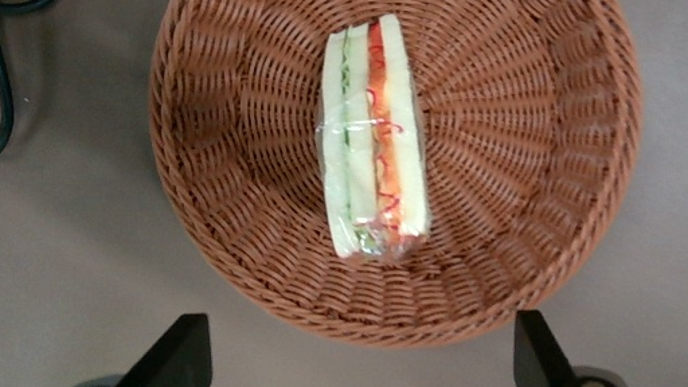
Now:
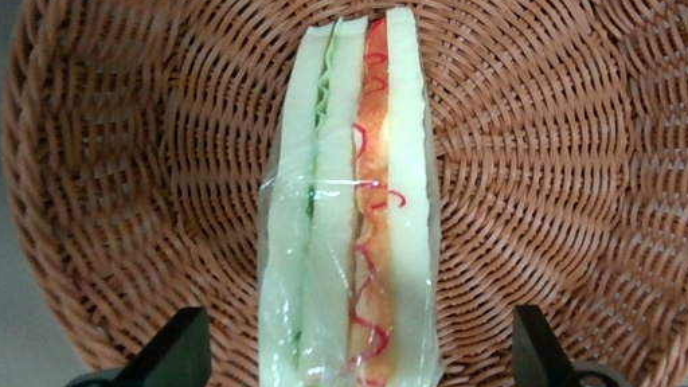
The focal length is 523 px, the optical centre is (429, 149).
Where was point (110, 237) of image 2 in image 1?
[217, 186]
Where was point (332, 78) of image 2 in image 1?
[350, 64]
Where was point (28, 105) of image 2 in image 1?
[165, 102]
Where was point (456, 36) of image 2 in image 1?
[427, 29]
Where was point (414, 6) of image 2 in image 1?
[397, 12]
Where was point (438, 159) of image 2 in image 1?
[425, 112]
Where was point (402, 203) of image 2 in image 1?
[400, 130]
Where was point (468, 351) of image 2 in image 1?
[463, 246]
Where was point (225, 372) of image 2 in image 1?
[299, 271]
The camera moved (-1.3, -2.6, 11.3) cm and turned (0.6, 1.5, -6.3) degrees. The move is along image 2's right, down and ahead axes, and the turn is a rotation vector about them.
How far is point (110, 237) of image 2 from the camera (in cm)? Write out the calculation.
In image 1: (217, 186)
Lens distortion: small
With the camera's turn undone = (217, 186) rotated by (-0.6, -1.5, 6.3) degrees = (198, 167)
Shift in x = 198 - 110 = 88 px
Pixels from centre = 198 - 429 = -231 px
Depth = (focal length · move right - pixels from centre · move ahead) / shift = (523 · (-1.3) - (-231) · 11.3) / 88 = (-679.9 - (-2610.3)) / 88 = 1930.4 / 88 = 21.9 cm
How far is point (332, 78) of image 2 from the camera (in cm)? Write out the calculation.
In image 1: (350, 64)
Lens distortion: small
With the camera's turn undone = (350, 64) rotated by (-0.6, -1.5, 6.3) degrees = (346, 60)
Shift in y = 60 - 78 = -18 px
Pixels from centre = 60 - 149 = -89 px
Depth = (focal length · move down - pixels from centre · move ahead) / shift = (523 · (-2.6) - (-89) · 11.3) / (-18) = (-1359.8 - (-1005.7)) / (-18) = -354.1 / (-18) = 19.7 cm
